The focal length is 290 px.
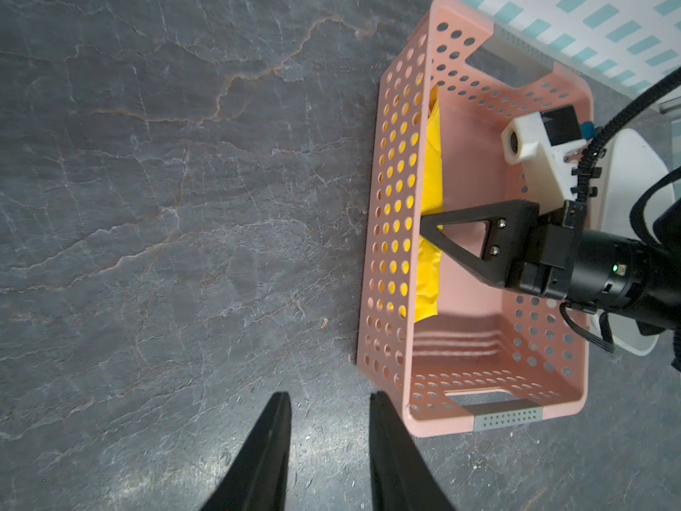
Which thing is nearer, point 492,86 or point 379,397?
point 379,397

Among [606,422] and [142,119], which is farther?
[606,422]

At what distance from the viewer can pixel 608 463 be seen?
446 millimetres

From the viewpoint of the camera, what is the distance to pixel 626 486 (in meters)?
0.46

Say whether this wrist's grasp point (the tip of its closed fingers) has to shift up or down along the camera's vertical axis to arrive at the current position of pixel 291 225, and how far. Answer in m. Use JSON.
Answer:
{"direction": "up", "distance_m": 0.073}

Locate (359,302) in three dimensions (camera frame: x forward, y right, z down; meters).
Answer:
(0.271, 0.018, 0.041)

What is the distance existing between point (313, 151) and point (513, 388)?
28.2 centimetres

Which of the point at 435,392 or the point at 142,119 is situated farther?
the point at 435,392

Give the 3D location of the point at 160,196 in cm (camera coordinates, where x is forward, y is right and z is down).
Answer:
(20.2, -13.2, -4.0)

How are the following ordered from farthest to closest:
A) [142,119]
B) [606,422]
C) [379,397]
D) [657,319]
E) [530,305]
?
[606,422], [530,305], [657,319], [142,119], [379,397]

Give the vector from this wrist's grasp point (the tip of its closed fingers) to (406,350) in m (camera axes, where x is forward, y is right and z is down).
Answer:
(0.097, 0.048, 0.010)

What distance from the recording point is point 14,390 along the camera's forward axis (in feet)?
0.55

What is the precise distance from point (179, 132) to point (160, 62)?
0.05 meters

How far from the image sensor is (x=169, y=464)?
0.668 ft

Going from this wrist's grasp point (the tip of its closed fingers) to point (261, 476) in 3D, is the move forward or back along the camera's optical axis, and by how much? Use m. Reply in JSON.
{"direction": "back", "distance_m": 0.027}

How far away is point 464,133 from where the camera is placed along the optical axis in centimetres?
33.1

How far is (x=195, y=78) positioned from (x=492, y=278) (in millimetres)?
275

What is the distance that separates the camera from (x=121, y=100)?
192 millimetres

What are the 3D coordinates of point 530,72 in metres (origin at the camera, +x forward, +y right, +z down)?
(0.271, 0.178, -0.161)

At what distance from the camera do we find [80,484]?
0.597 feet

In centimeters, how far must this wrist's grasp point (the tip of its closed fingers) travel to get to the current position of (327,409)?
17.9

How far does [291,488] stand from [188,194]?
23.8cm

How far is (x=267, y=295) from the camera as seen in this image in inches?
9.21

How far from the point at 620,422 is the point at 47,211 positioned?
2.405ft

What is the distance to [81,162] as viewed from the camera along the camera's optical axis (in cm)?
18.3

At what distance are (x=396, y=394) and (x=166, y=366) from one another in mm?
164

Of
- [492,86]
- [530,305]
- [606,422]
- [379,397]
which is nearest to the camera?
[379,397]
